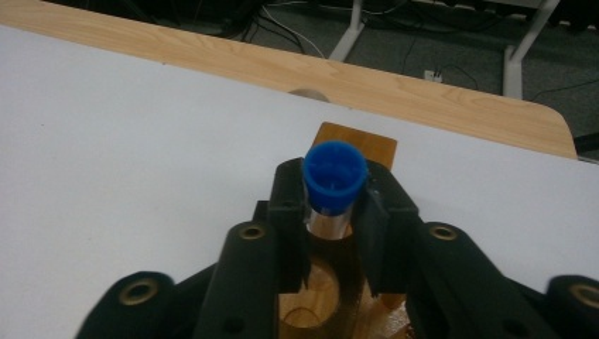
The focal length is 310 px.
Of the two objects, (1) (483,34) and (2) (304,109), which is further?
(1) (483,34)

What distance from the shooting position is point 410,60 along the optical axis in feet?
4.732

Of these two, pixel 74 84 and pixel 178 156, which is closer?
pixel 178 156

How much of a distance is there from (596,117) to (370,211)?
1624mm

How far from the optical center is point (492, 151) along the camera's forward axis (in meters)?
0.244

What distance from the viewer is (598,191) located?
0.220 m

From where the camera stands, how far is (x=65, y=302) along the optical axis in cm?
17.2

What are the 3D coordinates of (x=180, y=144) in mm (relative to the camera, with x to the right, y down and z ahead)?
(-96, -20, 247)

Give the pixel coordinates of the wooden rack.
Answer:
[358, 144]

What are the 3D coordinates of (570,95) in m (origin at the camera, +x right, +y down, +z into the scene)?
(1.145, -0.312, 1.288)

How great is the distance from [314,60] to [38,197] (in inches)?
11.36

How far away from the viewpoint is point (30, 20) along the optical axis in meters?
0.412

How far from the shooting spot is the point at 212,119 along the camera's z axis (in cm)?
26.6

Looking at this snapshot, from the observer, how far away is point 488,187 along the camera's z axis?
0.729 ft

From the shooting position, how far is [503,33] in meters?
1.581

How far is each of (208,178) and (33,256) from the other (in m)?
0.115

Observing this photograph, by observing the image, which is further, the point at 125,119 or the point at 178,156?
the point at 125,119

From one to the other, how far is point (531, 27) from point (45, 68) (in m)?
1.603
